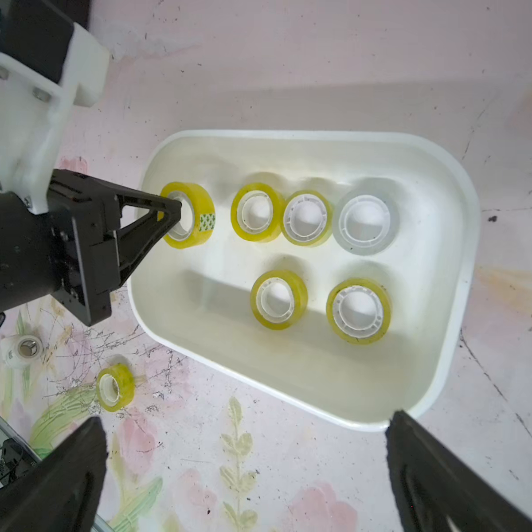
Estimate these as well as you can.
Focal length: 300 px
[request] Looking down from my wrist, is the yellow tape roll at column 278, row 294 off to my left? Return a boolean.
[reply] False
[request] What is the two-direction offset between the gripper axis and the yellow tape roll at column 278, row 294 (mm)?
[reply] The gripper should go 30 millimeters right and 58 millimeters down.
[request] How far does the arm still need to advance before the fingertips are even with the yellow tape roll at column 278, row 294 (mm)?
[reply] 165 millimeters more.
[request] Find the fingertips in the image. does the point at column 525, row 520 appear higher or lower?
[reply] In the image, the point at column 525, row 520 appears lower than the fingertips.
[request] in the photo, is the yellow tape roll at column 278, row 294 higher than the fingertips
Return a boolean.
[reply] True.
